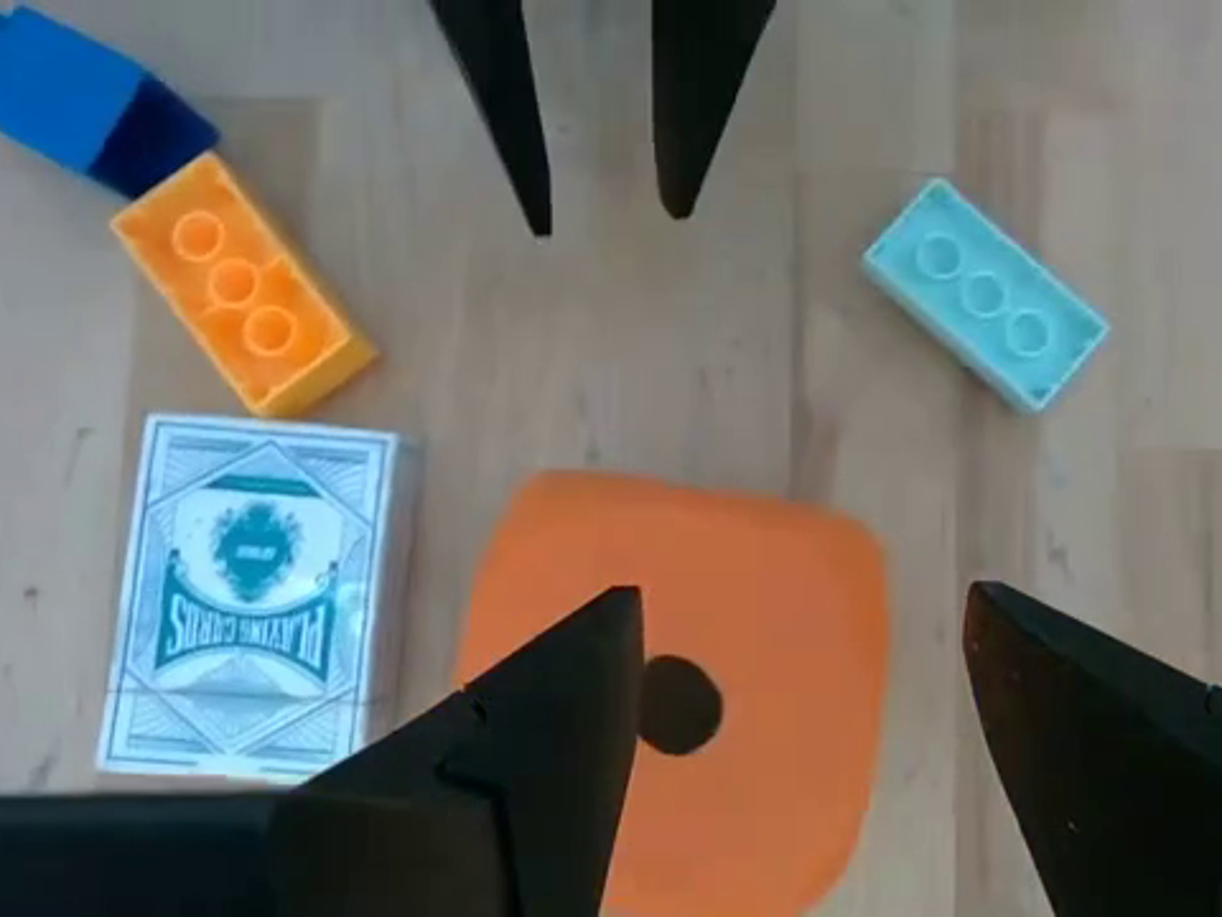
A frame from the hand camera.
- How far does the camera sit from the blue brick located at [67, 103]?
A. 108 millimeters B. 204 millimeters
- B.
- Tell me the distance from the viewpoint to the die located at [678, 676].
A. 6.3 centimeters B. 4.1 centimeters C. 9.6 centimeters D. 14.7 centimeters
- D.
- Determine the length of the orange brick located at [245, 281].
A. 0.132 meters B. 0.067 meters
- B.
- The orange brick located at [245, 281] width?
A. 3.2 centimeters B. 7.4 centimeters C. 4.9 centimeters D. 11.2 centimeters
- A.
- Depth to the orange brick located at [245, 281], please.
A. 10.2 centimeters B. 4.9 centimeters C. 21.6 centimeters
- C.
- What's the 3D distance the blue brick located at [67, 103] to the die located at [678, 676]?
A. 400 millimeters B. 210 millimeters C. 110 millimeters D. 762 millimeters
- B.
